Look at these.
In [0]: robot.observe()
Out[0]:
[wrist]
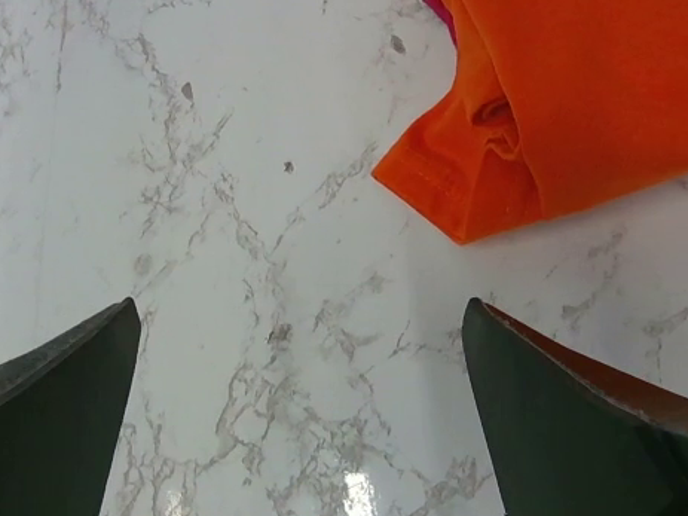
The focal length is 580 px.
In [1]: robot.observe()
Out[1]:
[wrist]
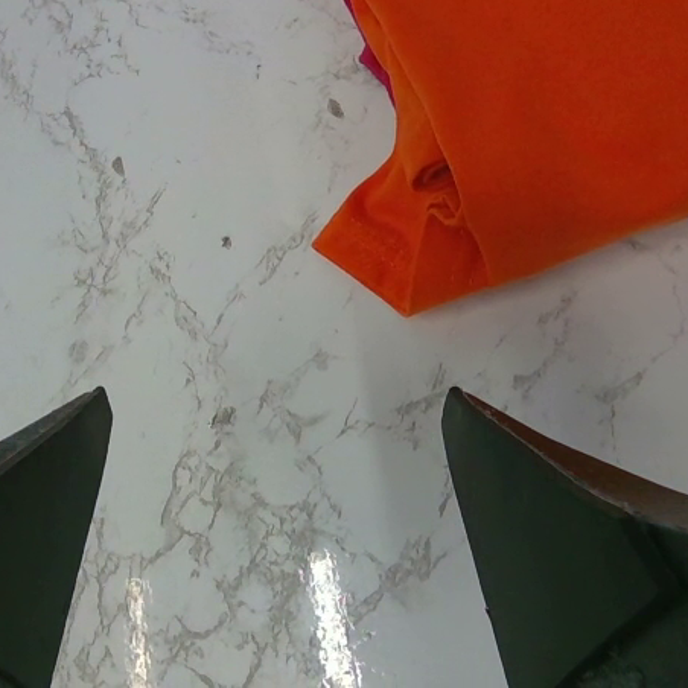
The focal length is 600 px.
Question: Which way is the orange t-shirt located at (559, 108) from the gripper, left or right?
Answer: right

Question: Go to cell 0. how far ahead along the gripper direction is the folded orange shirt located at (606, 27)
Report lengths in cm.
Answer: ~8.3 centimetres

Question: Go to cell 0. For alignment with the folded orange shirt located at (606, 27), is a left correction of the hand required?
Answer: no

